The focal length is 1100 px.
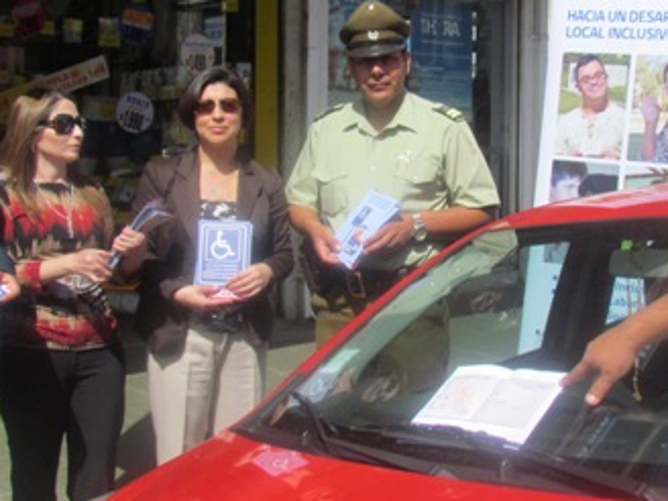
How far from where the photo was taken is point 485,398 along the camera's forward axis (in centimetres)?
267

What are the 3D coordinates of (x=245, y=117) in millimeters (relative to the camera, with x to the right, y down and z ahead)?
(-329, -498, 4138)

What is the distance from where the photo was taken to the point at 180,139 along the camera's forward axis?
8596mm

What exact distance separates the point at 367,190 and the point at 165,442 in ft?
3.96

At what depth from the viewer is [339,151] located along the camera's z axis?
4.36 m

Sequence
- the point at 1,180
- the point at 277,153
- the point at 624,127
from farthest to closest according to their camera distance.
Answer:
1. the point at 277,153
2. the point at 624,127
3. the point at 1,180

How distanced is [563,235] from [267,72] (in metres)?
5.23

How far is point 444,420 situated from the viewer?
2614 millimetres

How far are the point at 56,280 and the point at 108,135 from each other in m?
5.06

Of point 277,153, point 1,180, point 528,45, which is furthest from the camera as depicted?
point 528,45

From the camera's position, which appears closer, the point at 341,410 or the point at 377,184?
the point at 341,410

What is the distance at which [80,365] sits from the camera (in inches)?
152

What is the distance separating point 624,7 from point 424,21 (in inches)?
138

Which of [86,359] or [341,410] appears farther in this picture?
[86,359]

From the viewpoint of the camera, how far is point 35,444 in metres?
3.89

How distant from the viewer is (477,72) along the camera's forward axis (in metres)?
9.64

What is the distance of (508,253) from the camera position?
325 centimetres

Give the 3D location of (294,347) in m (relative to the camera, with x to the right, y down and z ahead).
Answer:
(-0.27, 0.66, 7.57)

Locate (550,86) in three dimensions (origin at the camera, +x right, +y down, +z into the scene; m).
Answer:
(1.21, -0.92, 6.09)

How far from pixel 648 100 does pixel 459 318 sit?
2.99 m

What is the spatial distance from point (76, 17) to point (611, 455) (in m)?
7.33

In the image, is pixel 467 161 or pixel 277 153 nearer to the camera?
pixel 467 161

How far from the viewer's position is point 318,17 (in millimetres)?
8150
